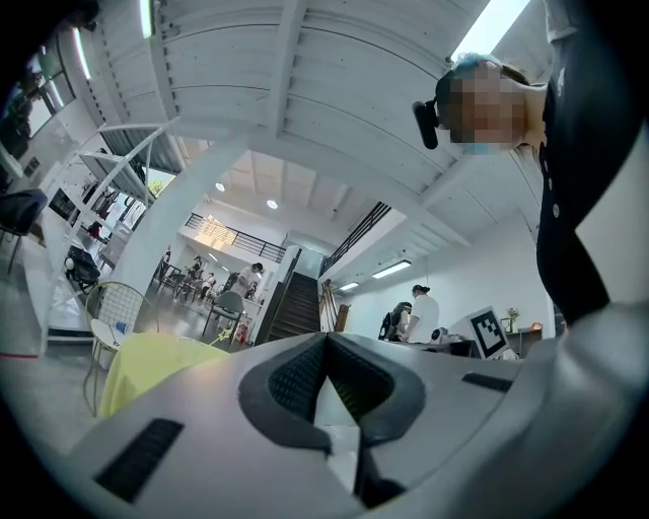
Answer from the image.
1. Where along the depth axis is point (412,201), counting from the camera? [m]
Somewhere near 1.701 m.
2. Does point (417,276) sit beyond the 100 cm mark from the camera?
Yes.
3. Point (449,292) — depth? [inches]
Roughly 83.5 in.
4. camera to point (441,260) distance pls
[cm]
It's about 249.8 cm away.
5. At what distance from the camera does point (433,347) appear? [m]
It's 0.137 m away.
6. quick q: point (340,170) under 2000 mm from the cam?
Yes.
